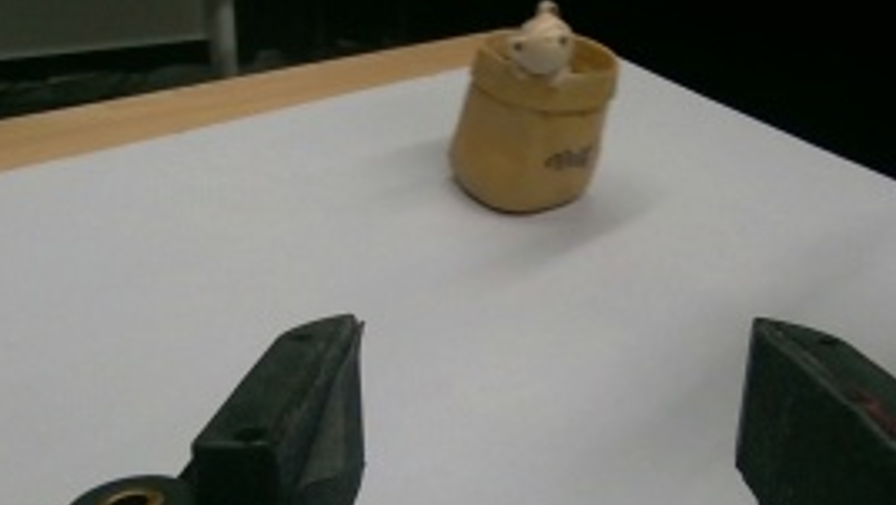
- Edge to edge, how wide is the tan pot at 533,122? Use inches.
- Around 3.0 in, I'd say.
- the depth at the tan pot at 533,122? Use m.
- It's roughly 0.364 m from the lens.
